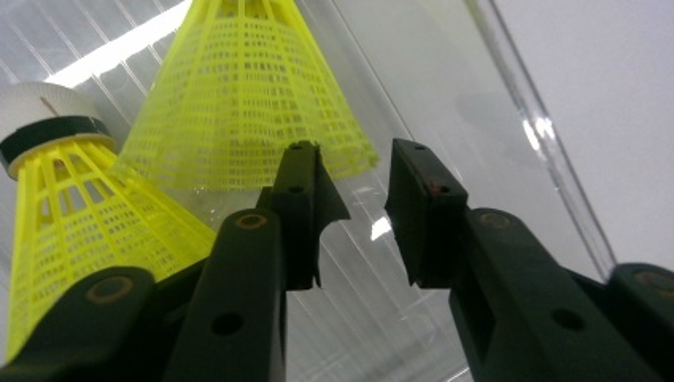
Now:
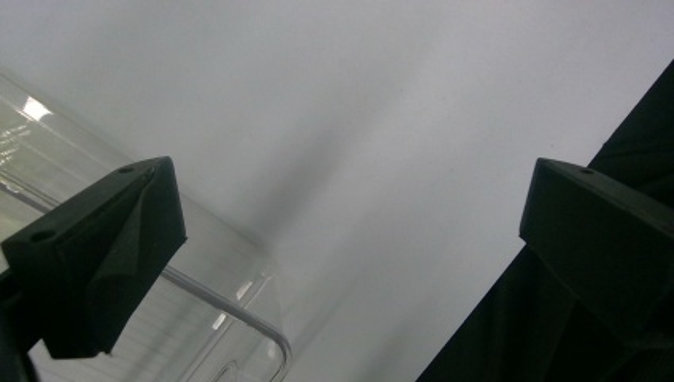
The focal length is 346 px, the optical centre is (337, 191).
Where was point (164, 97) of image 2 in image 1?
[496, 134]
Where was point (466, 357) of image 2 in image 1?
out of view
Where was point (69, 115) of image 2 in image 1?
[403, 123]
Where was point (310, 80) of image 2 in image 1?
[636, 161]
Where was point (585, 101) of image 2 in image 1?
out of view
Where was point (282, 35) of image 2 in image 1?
[630, 107]
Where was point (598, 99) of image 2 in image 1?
out of view
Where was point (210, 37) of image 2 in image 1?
[565, 87]
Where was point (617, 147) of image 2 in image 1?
out of view
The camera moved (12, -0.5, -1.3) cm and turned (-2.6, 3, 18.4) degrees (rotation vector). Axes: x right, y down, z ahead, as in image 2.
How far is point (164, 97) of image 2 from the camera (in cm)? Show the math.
Same point in image 1: (496, 134)
Lens distortion: small
With the camera's turn undone = (496, 134) rotated by (2.6, -3, -18.4) degrees = (448, 75)
Shift in x = 448 - 164 = 284 px
Pixels from centre = 448 - 337 = 111 px
Depth = (focal length × move right - pixels from centre × move ahead) / shift = (346 × 12 - 111 × (-1.3)) / 284 = (4152 - (-144.3)) / 284 = 4296.3 / 284 = 15.1 cm
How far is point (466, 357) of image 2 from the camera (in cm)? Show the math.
Same point in image 1: out of view, so can't triangulate
Depth by eye ≈ 25.1 cm
